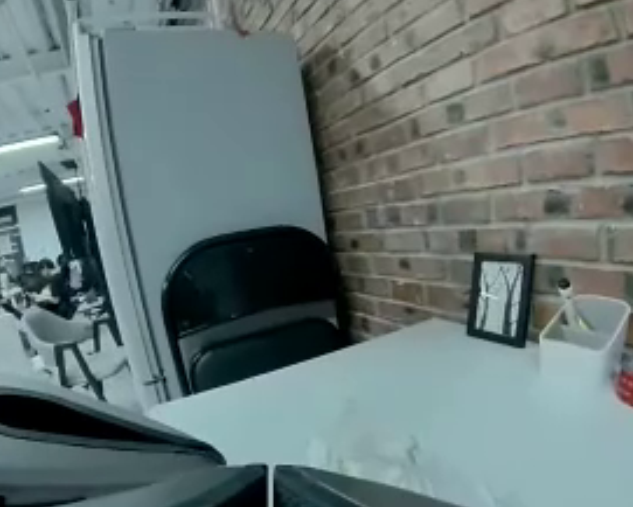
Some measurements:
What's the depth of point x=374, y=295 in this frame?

About 92.3 cm

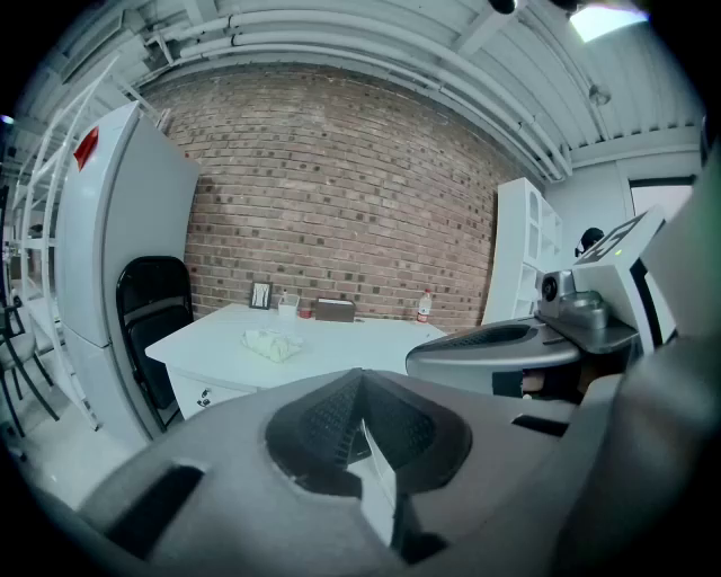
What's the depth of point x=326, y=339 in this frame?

About 63.3 cm

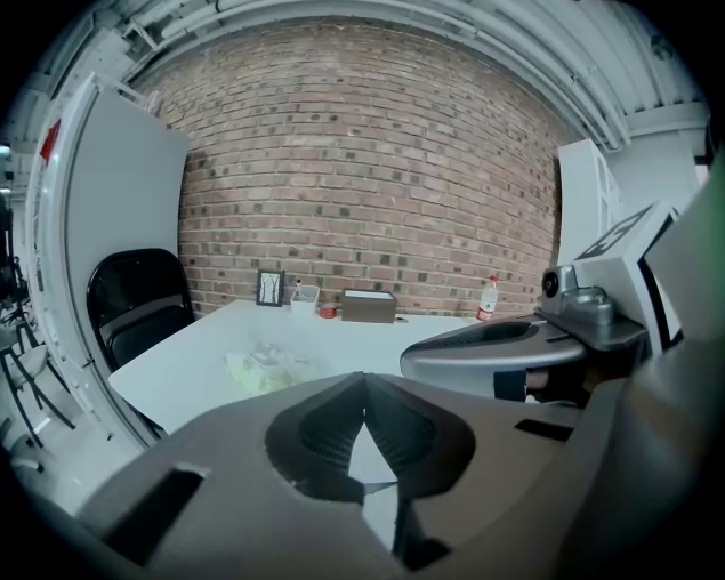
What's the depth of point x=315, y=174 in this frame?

About 59.5 cm

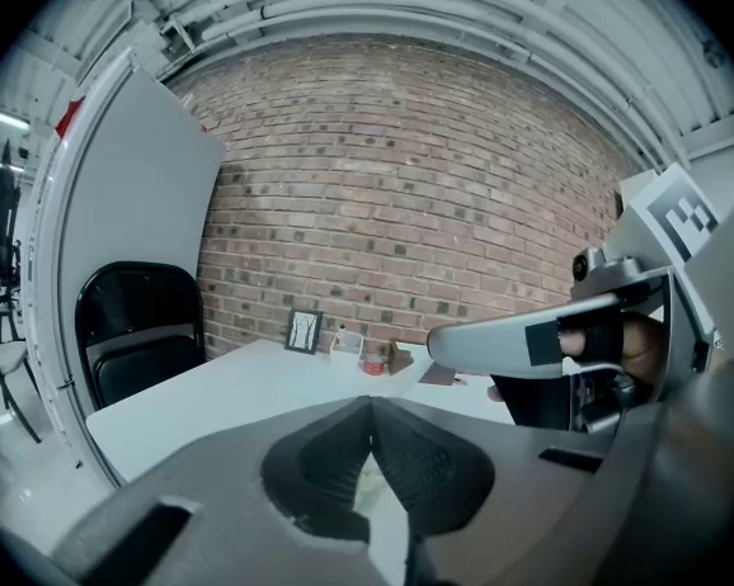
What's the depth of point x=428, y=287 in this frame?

About 64.6 cm

